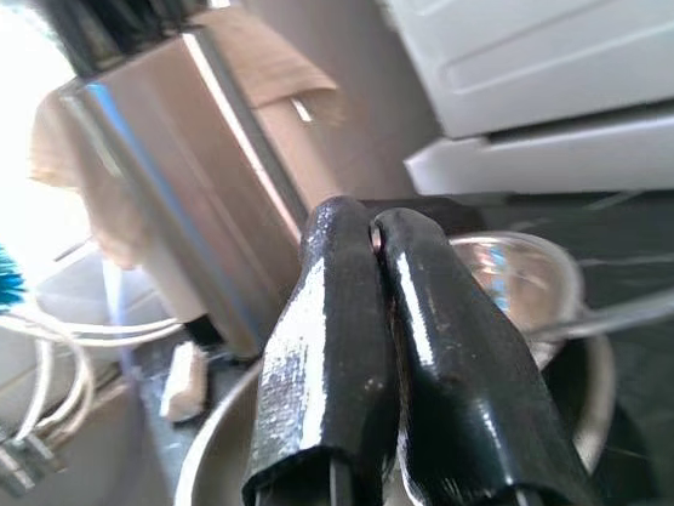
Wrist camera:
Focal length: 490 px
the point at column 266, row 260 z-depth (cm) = 37
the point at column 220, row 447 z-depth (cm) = 25
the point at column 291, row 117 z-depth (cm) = 48
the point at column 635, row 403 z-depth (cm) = 19
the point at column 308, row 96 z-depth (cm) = 47
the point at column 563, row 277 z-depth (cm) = 20
